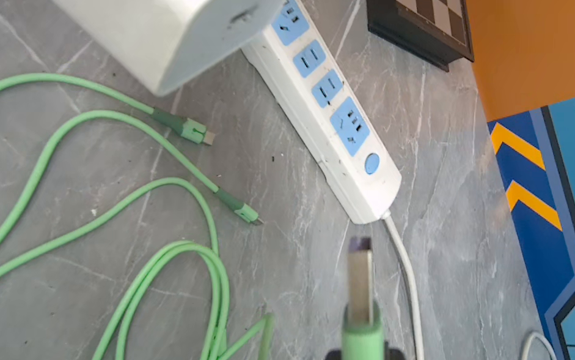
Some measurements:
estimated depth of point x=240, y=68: 29.2cm
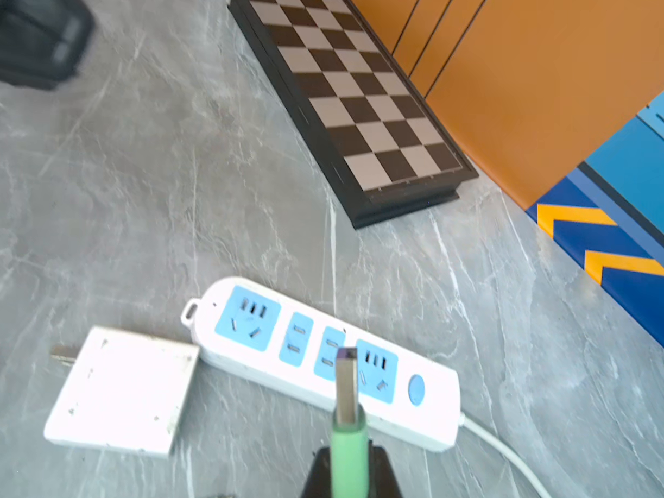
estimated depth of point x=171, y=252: 27.2cm
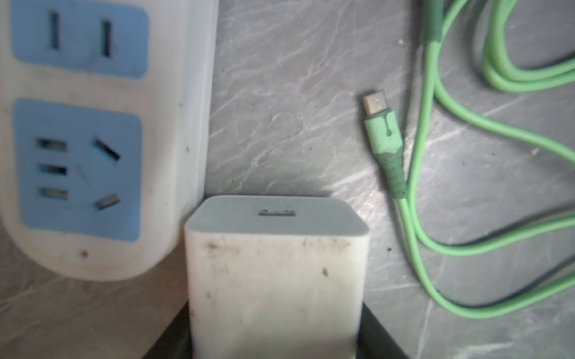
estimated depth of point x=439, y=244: 9.9cm
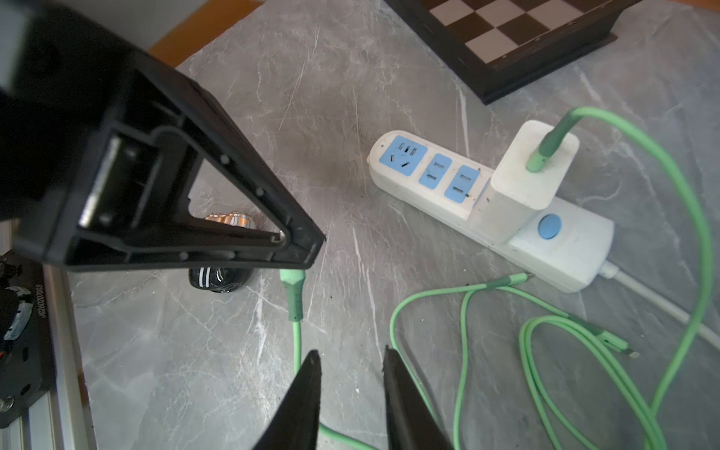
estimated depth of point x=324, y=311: 21.9cm
